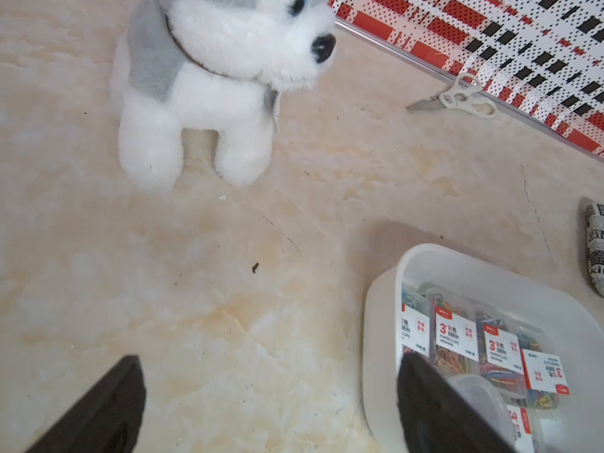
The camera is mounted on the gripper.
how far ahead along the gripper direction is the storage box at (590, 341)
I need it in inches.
6.4 inches
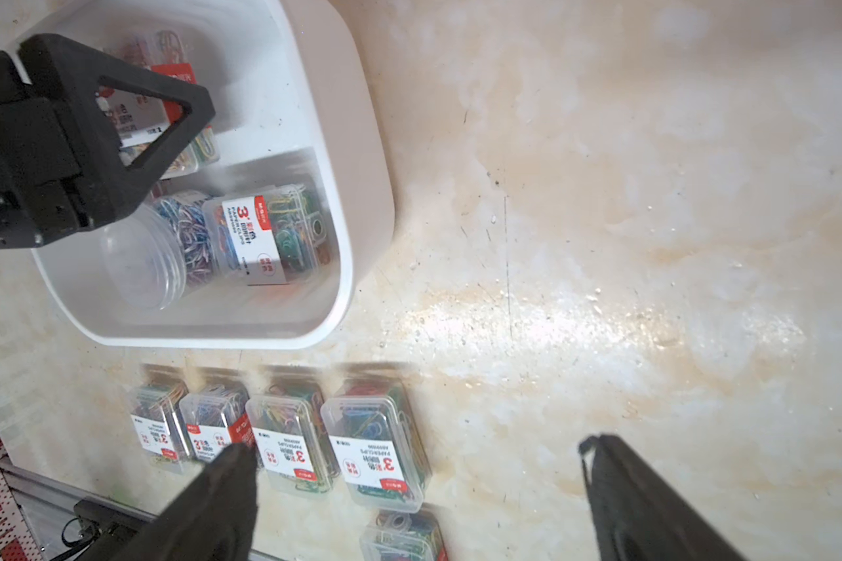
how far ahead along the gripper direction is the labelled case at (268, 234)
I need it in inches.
6.1 inches
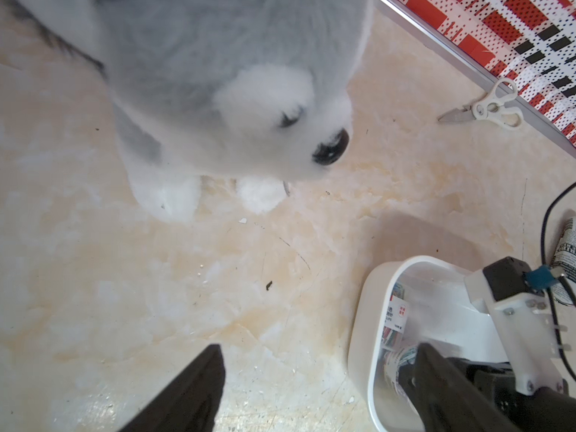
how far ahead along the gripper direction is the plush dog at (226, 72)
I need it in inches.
0.6 inches
